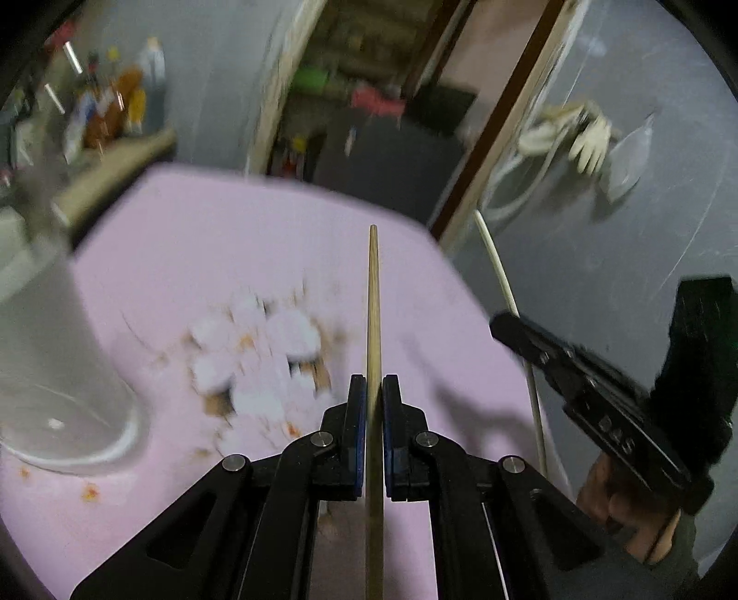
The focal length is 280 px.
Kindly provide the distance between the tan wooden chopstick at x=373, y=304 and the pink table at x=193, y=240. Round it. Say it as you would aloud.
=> twenty-two centimetres
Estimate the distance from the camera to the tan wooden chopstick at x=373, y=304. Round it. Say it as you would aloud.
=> fifteen centimetres
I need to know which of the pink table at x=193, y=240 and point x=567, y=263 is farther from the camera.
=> point x=567, y=263
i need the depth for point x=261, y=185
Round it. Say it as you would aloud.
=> thirty-seven centimetres
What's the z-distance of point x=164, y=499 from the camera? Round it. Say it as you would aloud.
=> ten centimetres
